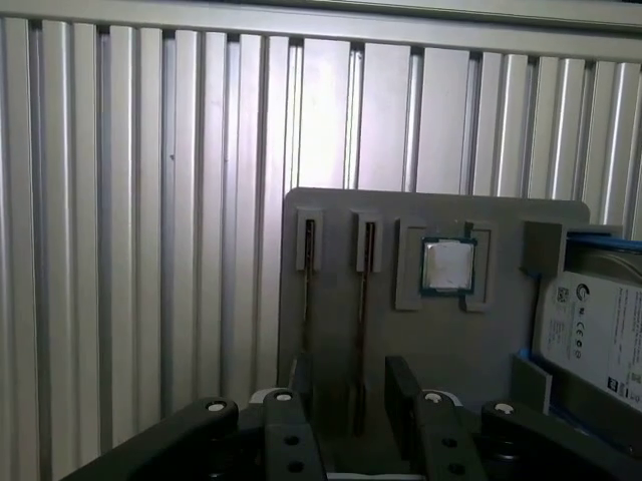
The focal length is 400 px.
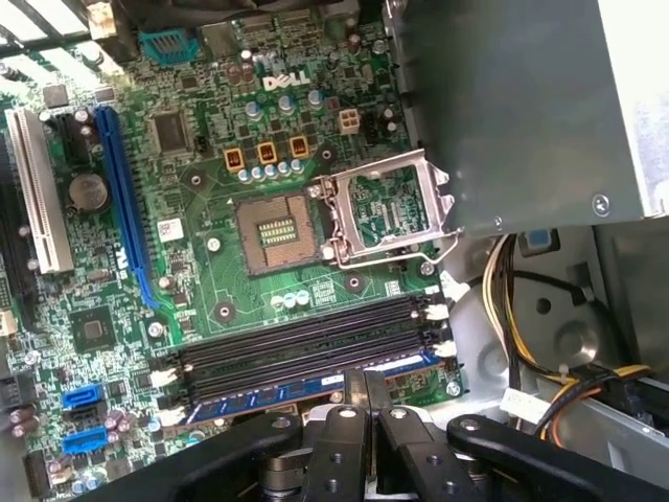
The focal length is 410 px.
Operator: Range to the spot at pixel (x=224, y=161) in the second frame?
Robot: It's roughly 23.3 cm from the lens.
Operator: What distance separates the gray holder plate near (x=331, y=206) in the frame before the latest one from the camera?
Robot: The depth is 25.1 cm.
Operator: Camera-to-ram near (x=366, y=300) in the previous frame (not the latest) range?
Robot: The depth is 25.8 cm.
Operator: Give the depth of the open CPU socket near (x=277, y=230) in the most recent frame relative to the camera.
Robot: Its depth is about 23.5 cm.
